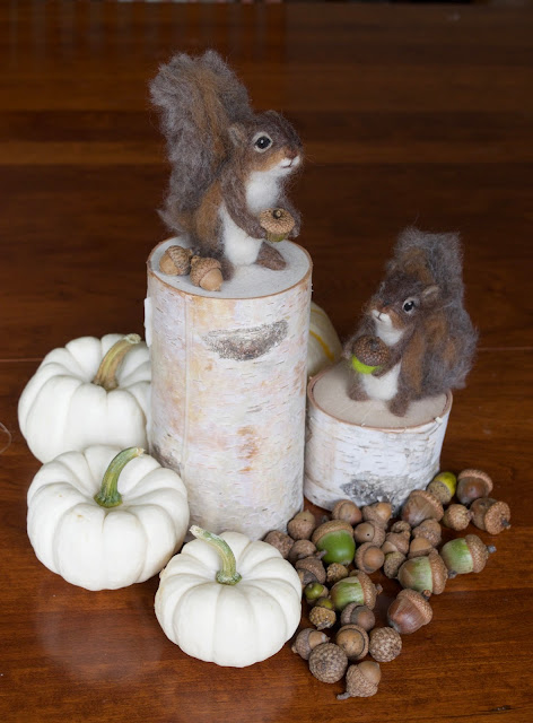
(1) If I'm looking through this camera, how far away is the acorn @ 465,555 (centimetres)? Answer in a sentence.
Solution: I'd say 93.5 cm.
(2) How far is the acorn @ 465,555 away from the small white pumpkin @ 106,516 (centimetres)? Tell me briefly.
Solution: Around 19.9 cm.
(3) What's the camera's distance to the brown squirrel figurine @ 223,162 (centimetres)? Tell me briefly.
Solution: 88.4 cm, roughly.
(4) Please give distance of the brown acorn @ 425,573 from the brown squirrel figurine @ 223,162. (Unit: centimetres) Answer in a sentence.
Solution: It comes to 24.6 cm.
